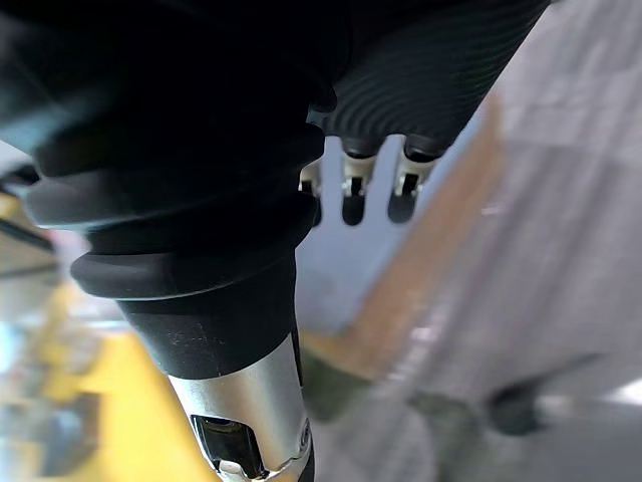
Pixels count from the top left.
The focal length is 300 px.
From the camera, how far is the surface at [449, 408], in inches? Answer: 19.1 in
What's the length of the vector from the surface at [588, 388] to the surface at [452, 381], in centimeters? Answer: 17.4 cm
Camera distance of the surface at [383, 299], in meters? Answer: 0.486 m
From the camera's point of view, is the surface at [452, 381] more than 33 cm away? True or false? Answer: true
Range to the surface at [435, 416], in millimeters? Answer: 490 mm
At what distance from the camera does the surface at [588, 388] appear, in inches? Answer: 16.3 in
